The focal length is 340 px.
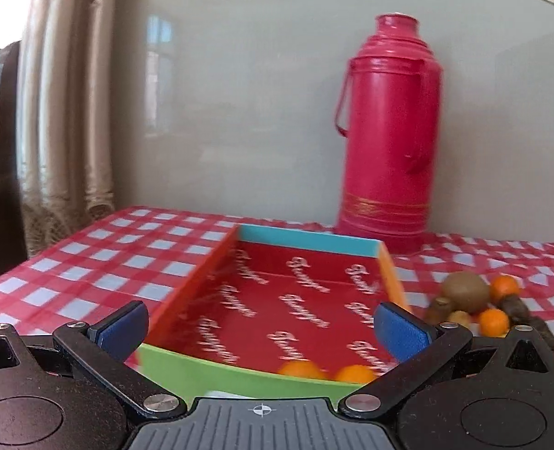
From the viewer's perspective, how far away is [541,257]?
48.3cm

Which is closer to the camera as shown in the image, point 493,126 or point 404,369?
point 404,369

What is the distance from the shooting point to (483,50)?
1.660ft

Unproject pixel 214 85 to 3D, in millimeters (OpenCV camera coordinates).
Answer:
(-116, -263, 604)

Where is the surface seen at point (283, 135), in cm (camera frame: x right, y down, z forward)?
(1.2, -16.3, 61.2)

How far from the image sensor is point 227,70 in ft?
1.944

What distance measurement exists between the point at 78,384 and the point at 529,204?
0.764 meters

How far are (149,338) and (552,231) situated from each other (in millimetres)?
782

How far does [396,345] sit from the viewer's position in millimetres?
119

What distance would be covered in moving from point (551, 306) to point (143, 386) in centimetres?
47.2

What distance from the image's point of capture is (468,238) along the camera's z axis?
0.575m

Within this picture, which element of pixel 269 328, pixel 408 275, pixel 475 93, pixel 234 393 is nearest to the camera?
pixel 234 393

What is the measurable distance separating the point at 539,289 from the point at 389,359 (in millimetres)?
296

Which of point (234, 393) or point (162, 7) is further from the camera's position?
point (162, 7)

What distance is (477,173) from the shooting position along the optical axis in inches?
22.57

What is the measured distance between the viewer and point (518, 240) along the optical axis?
1.931ft

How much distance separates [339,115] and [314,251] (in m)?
0.295

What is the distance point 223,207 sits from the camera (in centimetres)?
66.5

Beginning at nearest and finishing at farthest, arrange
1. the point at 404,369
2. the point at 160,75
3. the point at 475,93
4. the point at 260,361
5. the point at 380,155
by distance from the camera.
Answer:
the point at 404,369
the point at 260,361
the point at 380,155
the point at 475,93
the point at 160,75

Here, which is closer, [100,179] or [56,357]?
[56,357]

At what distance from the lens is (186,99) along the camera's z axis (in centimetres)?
61.8

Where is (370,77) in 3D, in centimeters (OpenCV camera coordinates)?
(13.3, -20.5, 43.5)

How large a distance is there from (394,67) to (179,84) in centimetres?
41.0
